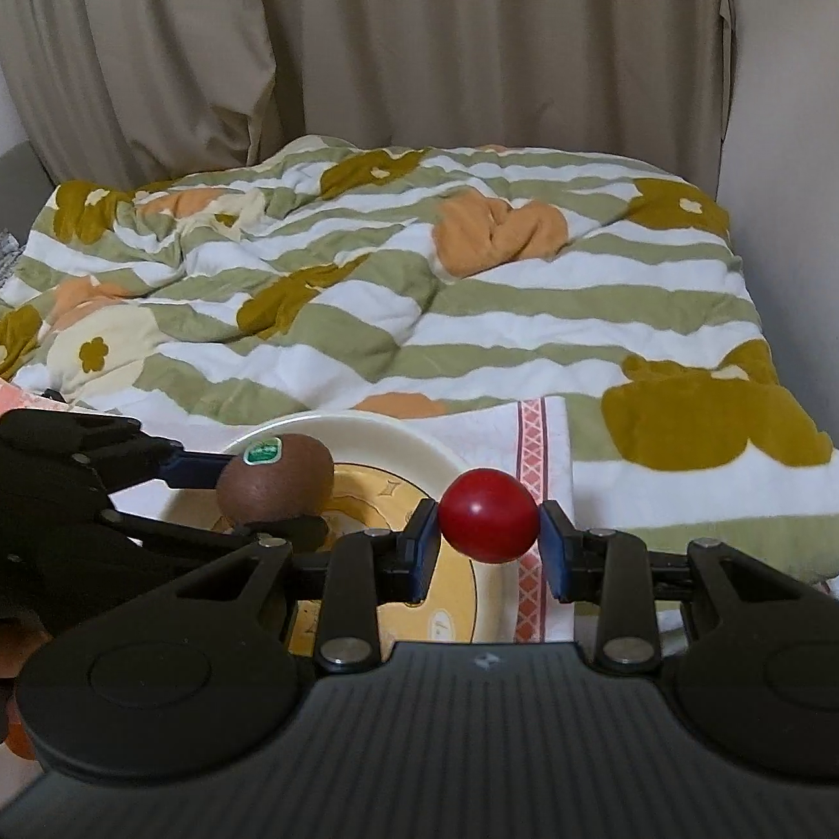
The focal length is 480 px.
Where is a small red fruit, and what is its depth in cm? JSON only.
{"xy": [489, 514], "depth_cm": 13.2}
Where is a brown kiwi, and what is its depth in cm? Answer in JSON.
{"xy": [274, 477], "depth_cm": 20.0}
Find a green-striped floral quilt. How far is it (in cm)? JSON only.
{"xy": [414, 310], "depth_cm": 65.5}
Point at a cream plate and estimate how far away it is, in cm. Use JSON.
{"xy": [375, 434], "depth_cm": 25.9}
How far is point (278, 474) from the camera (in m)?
0.202
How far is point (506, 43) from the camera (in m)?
0.934
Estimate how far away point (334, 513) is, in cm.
25.0
